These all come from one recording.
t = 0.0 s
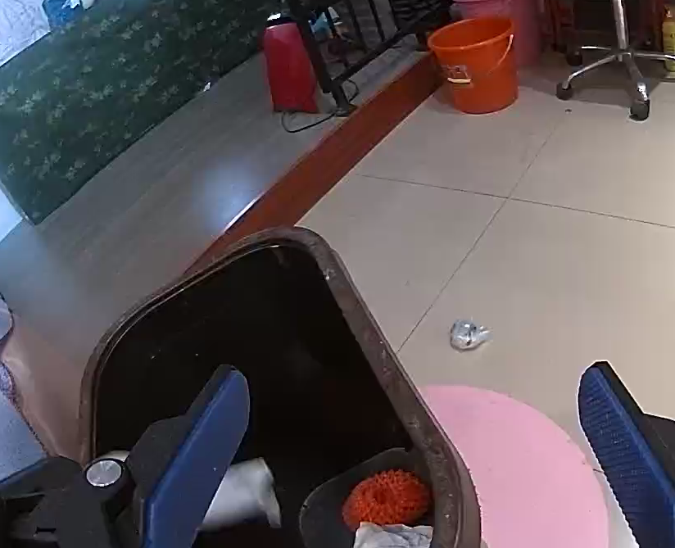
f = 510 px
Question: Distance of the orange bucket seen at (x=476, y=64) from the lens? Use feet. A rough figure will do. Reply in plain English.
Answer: Approximately 5 feet.

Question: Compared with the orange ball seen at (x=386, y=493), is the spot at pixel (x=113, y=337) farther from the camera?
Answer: No.

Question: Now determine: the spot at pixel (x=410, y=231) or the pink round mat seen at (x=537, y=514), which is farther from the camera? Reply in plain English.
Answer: The spot at pixel (x=410, y=231), by depth.

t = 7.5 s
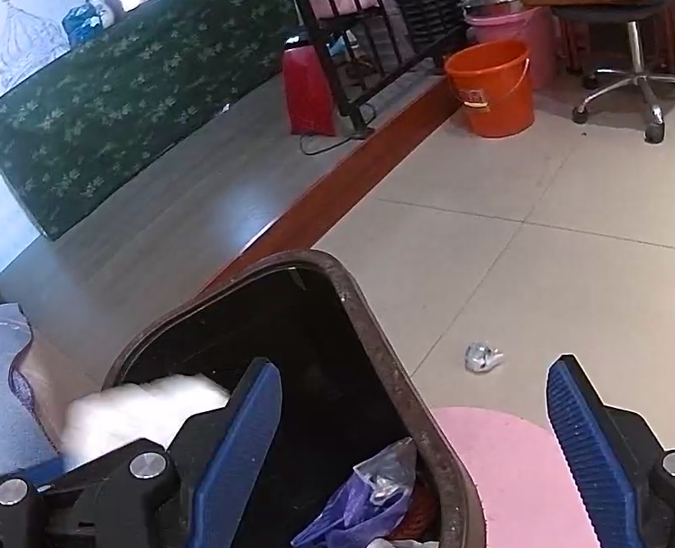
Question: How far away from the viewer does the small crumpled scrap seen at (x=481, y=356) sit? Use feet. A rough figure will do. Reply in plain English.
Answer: Somewhere near 3 feet.

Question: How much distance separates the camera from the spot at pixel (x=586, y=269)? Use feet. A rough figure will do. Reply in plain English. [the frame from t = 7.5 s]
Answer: That's 3 feet.

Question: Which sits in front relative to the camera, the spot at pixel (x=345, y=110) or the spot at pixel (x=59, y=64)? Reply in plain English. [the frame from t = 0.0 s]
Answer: It's the spot at pixel (x=345, y=110).

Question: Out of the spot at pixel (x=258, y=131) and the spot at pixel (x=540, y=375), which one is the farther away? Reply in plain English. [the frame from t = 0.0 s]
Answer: I think the spot at pixel (x=258, y=131).

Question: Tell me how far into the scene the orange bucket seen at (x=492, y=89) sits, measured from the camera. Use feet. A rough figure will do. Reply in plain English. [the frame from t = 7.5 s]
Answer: Estimated at 5 feet.

